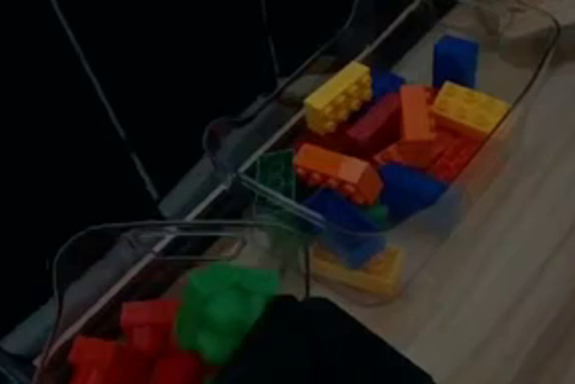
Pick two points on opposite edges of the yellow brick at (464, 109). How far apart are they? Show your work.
Physical size ≈ 5.4 cm
Edges: (435, 99), (499, 122)
Apparent size = sqrt((499 - 435)^2 + (122 - 99)^2) = 68 px
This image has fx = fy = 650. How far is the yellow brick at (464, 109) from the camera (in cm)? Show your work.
Depth = focal length * physical size / apparent size = 650 * 5.4 / 68 = 51.6 cm
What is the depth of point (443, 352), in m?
0.46
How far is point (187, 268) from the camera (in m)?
0.53
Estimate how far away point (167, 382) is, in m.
0.44
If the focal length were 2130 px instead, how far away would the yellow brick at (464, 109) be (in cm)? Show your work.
Depth = focal length * physical size / apparent size = 2130 * 5.4 / 68 = 169.1 cm
